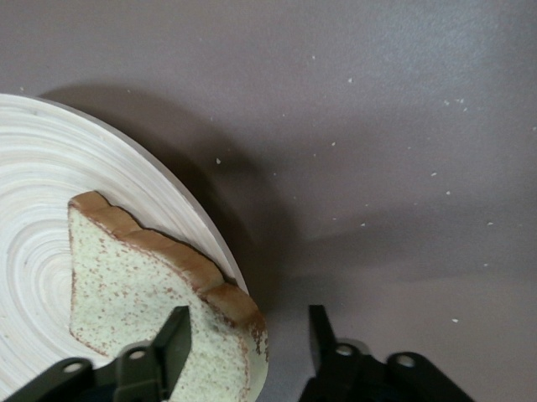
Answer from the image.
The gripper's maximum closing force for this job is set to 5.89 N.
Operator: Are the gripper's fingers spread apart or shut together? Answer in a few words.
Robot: Open, spread apart
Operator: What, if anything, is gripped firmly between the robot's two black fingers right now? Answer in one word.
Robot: Nothing
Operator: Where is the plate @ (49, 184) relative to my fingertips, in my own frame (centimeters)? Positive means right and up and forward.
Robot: -13.0, 6.6, 5.2
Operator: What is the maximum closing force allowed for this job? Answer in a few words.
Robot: 5.89 N
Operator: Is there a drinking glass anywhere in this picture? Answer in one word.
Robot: No
